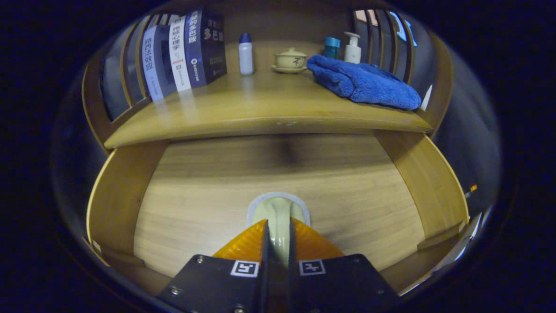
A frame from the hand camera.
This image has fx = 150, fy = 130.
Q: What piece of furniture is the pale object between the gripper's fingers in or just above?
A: Drawer
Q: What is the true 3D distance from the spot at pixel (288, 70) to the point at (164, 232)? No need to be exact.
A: 43 cm
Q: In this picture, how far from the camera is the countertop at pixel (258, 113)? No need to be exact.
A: 15 cm
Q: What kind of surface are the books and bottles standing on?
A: They are standing on a light brown wooden surface above an open drawer.
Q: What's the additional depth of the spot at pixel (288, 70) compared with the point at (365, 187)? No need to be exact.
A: 7 cm
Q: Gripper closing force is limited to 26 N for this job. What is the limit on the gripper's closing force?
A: The closing force is limited to 26 N.
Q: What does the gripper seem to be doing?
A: Handling a pale object in a drawer
